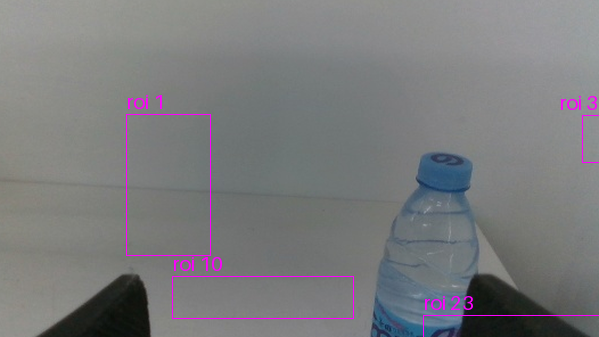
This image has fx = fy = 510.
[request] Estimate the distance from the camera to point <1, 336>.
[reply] 38.0cm.
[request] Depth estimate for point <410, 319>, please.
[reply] 33.6cm.
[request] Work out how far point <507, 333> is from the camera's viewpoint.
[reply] 9.8cm.
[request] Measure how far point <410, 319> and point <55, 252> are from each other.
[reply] 34.9cm.
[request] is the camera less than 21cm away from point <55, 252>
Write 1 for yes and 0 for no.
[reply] 0
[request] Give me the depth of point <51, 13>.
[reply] 57.3cm.
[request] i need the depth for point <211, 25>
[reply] 57.5cm.
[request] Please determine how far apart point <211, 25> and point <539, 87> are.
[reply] 37.5cm.
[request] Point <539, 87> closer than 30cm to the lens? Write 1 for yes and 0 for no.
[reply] 0
